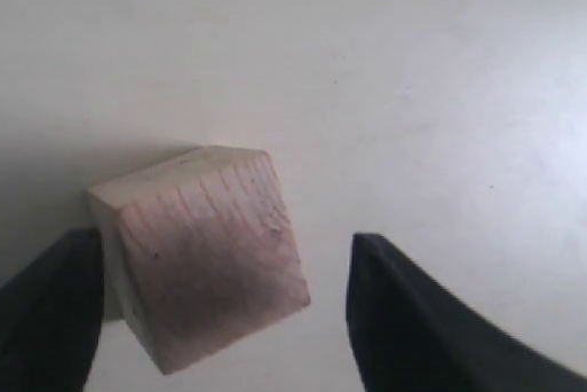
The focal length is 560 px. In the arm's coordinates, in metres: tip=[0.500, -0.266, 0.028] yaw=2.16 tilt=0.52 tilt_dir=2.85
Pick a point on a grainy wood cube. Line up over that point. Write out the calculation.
Grainy wood cube: at (201, 251)
Where the gripper would land: (221, 263)
Offset right in the picture ~ -0.005 m
Offset up in the picture ~ 0.003 m
Picture right, in the arm's axes = (cos(yaw), sin(yaw)) = (cos(2.16), sin(2.16)) = (-0.556, 0.831)
Picture up, in the arm's axes = (-sin(yaw), cos(yaw)) = (-0.831, -0.556)
Move = offset right * picture right + offset up * picture up = -0.005 * (-0.556, 0.831) + 0.003 * (-0.831, -0.556) = (0.000, -0.006) m
New position = tip + move = (0.500, -0.266) + (0.000, -0.006) = (0.500, -0.272) m
Length of the move = sqrt(0.000**2 + (-0.006)**2) = 0.006 m
Already lined up (within 0.02 m)? 0.006 < 0.02, so yes
